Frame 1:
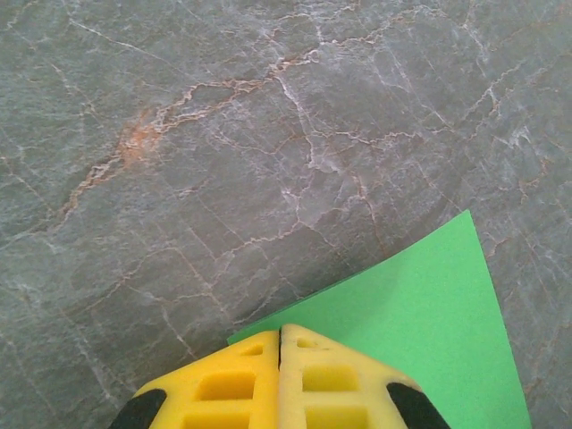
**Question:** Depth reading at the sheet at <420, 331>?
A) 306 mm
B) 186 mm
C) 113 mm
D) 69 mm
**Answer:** C

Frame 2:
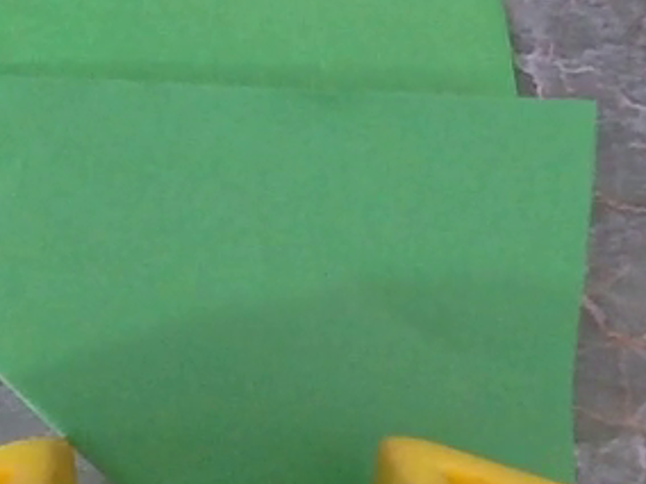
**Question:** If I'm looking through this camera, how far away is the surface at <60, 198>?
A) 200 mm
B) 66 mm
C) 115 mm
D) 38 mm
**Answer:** C

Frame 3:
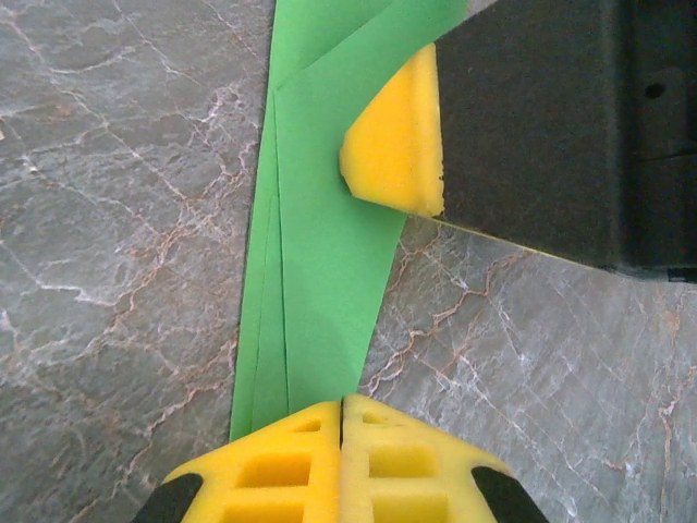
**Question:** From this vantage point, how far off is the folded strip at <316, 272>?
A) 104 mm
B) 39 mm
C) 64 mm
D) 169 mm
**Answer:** A

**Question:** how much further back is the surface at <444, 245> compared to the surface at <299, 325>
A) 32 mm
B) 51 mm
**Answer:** A

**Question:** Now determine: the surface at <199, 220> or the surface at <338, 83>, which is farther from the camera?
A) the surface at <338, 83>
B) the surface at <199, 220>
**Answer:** A

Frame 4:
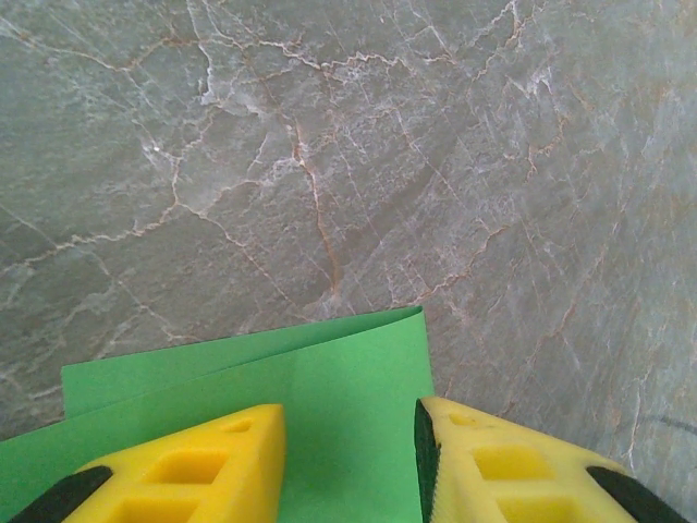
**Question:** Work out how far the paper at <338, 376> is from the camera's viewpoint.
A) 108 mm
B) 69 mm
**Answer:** A

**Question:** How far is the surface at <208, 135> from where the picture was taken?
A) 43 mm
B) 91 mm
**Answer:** B

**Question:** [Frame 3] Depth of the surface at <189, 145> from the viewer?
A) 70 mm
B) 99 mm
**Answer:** B

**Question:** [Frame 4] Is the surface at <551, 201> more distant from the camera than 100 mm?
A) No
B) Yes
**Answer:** B

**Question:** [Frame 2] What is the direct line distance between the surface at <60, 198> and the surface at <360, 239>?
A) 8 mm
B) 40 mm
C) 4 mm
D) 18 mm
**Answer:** B

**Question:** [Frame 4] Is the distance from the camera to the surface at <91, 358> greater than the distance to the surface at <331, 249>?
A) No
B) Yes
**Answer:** A

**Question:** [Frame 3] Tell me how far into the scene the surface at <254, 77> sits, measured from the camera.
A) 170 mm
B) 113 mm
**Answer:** B

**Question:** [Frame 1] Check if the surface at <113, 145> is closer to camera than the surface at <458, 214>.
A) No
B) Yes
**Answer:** B

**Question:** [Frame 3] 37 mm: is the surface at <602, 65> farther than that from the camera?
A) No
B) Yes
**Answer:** B

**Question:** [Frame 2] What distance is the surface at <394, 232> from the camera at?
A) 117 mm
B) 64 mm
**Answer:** A

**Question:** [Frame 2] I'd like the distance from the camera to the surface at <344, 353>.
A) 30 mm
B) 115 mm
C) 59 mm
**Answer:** B

